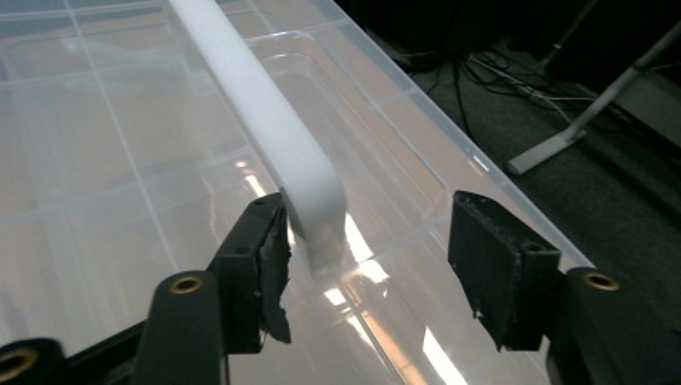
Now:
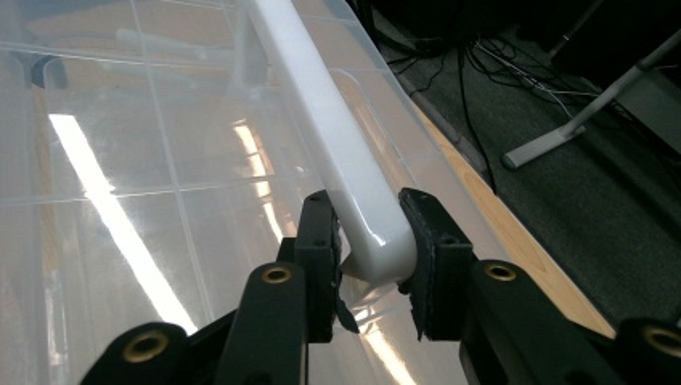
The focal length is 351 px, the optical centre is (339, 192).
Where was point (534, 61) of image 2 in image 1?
[527, 70]
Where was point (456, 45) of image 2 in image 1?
[451, 59]
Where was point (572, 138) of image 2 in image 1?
[574, 143]
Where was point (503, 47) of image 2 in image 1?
[496, 58]
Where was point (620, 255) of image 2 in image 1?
[636, 258]
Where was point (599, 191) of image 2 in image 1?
[607, 194]
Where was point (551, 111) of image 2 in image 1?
[550, 117]
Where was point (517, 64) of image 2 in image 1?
[512, 74]
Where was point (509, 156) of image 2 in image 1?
[513, 163]
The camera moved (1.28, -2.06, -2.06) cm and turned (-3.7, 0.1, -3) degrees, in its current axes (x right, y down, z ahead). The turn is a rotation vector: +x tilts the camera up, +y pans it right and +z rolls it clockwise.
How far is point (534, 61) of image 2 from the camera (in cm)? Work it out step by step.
Match in image 1: (527, 70)
Lens distortion: small
With the camera's turn undone = (527, 70) rotated by (3.7, -0.1, 3) degrees = (538, 54)
Shift in y = 54 - 61 = -7 px, too small to triangulate
Depth ≈ 174.0 cm
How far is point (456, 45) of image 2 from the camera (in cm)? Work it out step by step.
Match in image 1: (451, 59)
Lens distortion: small
With the camera's turn undone = (451, 59) rotated by (3.7, -0.1, 3) degrees = (461, 39)
Shift in y = 39 - 45 = -6 px, too small to triangulate
Depth ≈ 161.9 cm
